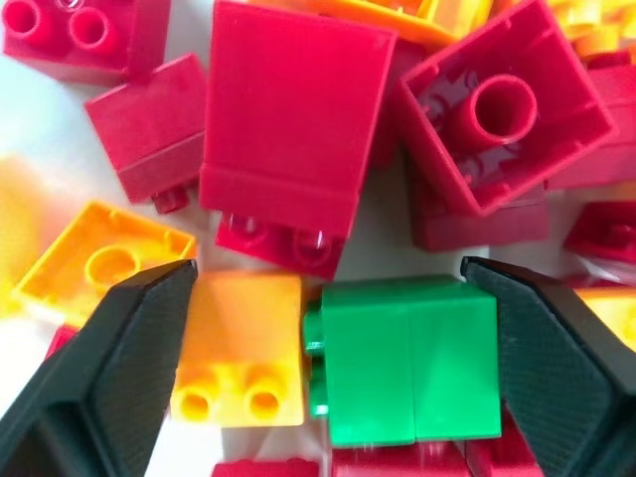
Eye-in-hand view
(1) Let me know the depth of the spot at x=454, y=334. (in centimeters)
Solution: Somewhere near 8.6 cm.
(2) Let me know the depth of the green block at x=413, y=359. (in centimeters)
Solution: Somewhere near 8.6 cm.
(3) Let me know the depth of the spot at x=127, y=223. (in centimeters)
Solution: Somewhere near 10.3 cm.
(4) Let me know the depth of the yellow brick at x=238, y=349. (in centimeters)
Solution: Somewhere near 9.3 cm.
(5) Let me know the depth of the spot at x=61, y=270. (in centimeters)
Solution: Somewhere near 9.8 cm.
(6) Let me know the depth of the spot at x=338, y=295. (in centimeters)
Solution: Somewhere near 9.8 cm.
